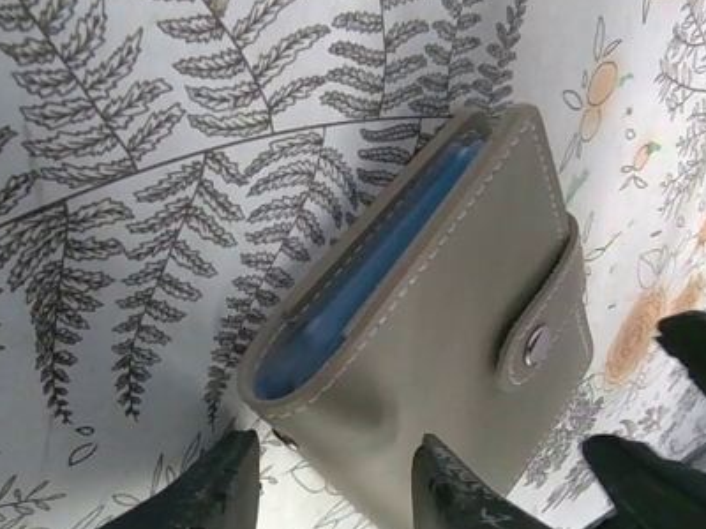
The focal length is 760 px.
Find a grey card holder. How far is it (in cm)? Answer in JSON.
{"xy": [438, 348], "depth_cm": 14.9}
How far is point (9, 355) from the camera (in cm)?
10.6
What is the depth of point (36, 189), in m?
0.10
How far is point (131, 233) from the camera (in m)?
0.11
